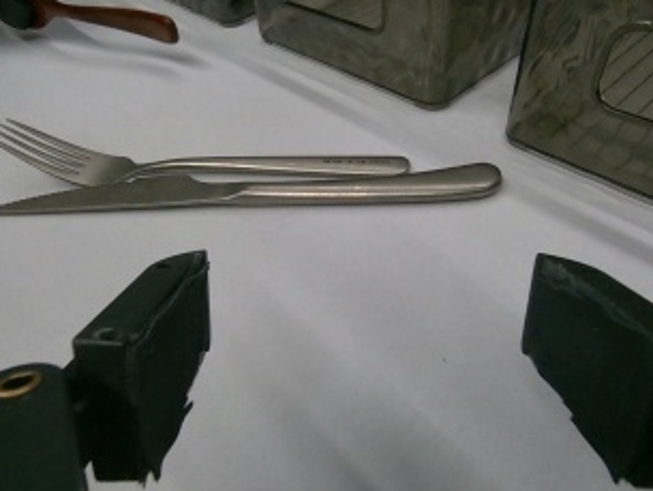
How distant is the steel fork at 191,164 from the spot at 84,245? 0.060 metres
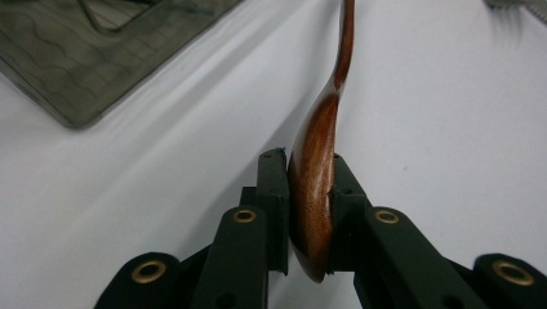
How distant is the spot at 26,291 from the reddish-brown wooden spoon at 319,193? 0.116 metres
